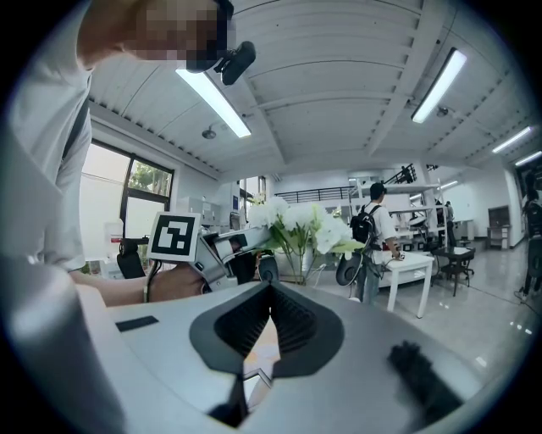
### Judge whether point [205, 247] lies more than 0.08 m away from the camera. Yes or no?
Yes.

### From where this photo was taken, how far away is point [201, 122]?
1.60 m.

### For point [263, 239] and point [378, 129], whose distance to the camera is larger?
Point [378, 129].

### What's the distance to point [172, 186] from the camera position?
2.28 m.

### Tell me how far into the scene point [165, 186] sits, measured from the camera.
2.23 m.

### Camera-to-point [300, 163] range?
2.76 m.

